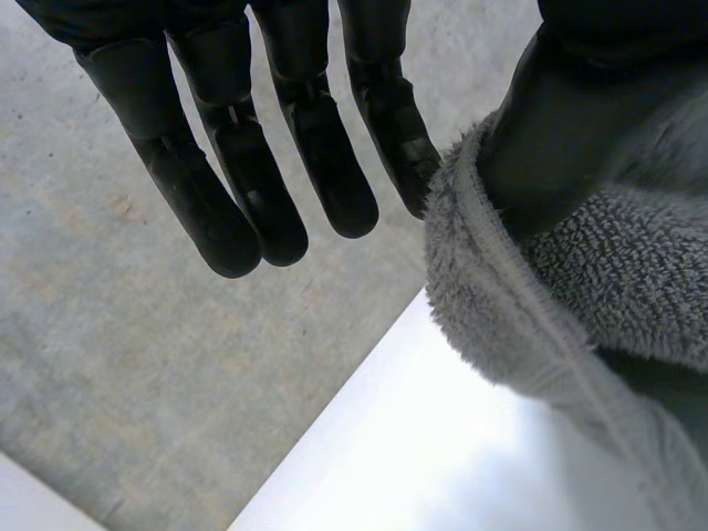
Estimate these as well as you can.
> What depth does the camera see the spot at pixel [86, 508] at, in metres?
0.559 metres
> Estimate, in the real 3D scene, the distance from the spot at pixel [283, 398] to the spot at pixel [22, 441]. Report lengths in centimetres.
33.1 centimetres
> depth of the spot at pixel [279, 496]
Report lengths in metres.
0.552 metres
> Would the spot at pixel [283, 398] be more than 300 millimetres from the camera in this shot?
yes
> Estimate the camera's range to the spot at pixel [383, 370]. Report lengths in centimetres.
59.0 centimetres
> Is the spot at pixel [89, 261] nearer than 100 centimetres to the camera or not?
yes
